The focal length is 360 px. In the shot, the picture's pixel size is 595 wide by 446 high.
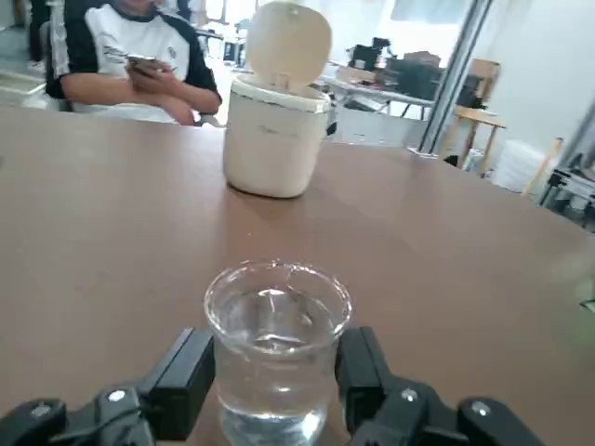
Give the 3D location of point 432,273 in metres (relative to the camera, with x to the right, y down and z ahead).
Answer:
(0.148, 0.052, 0.401)

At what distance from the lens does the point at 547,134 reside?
3555 mm

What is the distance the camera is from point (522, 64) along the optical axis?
3903 millimetres

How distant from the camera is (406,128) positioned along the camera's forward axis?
2.846 metres

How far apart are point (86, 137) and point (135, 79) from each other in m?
0.589

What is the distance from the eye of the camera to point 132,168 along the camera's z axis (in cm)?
47.9

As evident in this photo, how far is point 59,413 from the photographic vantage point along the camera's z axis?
88 mm

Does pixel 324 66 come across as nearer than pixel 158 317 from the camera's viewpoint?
No

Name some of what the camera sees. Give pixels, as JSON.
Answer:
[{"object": "cup", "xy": [276, 346]}]

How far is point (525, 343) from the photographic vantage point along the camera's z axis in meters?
0.325

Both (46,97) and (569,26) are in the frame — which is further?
(569,26)

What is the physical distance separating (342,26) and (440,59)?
109.12 inches

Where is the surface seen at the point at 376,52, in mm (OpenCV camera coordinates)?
(533, -1230, 2520)

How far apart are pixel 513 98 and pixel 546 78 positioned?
0.353m

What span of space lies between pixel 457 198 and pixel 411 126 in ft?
7.821

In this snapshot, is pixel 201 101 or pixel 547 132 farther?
pixel 547 132

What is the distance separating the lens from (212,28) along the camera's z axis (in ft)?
17.970

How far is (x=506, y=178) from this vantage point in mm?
3810
